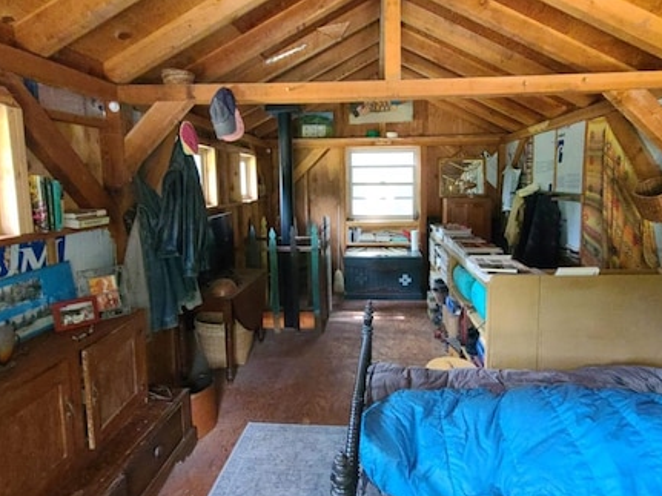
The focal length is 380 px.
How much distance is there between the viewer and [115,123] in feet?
7.70

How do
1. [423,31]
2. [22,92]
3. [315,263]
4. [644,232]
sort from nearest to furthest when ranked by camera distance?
[22,92], [644,232], [423,31], [315,263]

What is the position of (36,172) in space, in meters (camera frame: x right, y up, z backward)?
(-1.42, 0.38, -1.94)

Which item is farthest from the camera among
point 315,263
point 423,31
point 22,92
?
point 315,263

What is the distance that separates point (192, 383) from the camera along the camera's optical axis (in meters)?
2.72

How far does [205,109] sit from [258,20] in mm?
1257

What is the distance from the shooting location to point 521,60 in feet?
8.36

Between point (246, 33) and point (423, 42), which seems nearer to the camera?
point (246, 33)

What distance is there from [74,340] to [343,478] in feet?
4.63

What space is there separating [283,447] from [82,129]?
2.17 metres

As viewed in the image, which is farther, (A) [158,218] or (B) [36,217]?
(A) [158,218]

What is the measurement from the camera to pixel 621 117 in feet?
7.72

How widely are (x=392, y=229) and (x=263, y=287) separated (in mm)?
2044

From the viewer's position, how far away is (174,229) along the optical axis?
2610mm

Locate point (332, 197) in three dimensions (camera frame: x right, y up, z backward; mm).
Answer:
(51, 714, -5183)

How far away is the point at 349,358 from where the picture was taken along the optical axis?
136 inches

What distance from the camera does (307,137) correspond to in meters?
4.95

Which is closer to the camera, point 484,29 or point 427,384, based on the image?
point 427,384

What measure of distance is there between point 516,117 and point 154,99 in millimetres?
3295

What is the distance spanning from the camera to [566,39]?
2.05 m

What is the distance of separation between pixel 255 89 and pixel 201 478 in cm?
224

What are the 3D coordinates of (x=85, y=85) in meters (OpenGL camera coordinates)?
(-1.30, 0.88, -2.08)

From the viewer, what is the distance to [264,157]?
5.25 metres
